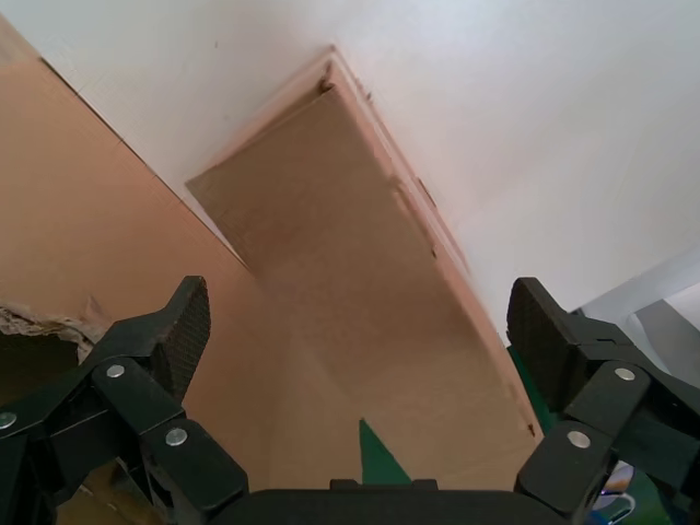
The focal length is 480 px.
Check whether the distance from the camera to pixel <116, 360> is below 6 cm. no
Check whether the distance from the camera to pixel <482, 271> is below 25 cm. no
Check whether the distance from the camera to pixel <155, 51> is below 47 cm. yes
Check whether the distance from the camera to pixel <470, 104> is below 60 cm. yes
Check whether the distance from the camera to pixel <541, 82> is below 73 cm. yes
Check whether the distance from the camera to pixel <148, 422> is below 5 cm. no
